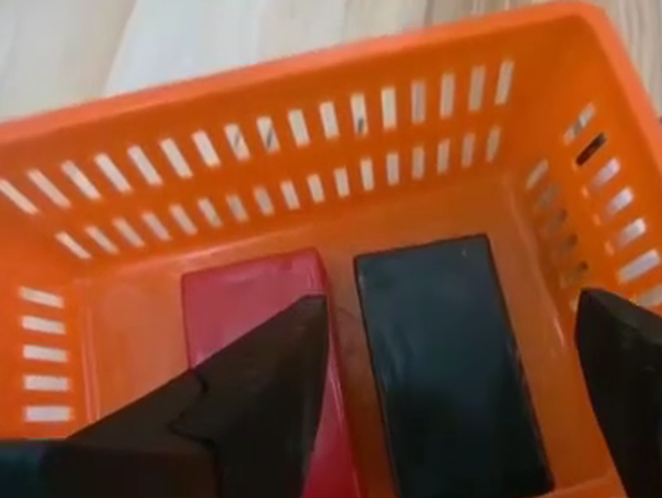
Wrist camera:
### Which side of the orange basket at pixel (37, 173) do I nudge, left or right, so it ends up closer to the middle of the image?
left

### Which border of the image, right or left, is farther from the orange basket at pixel (37, 173)?
right

### If the items were listed from top to bottom as they appear in the image, would the black block at pixel (448, 376) come after the red block at pixel (249, 295)?
yes

### Would light from a torch held at the red block at pixel (249, 295) have to travel left or right across the picture to reach the black block at pixel (448, 376)?
right

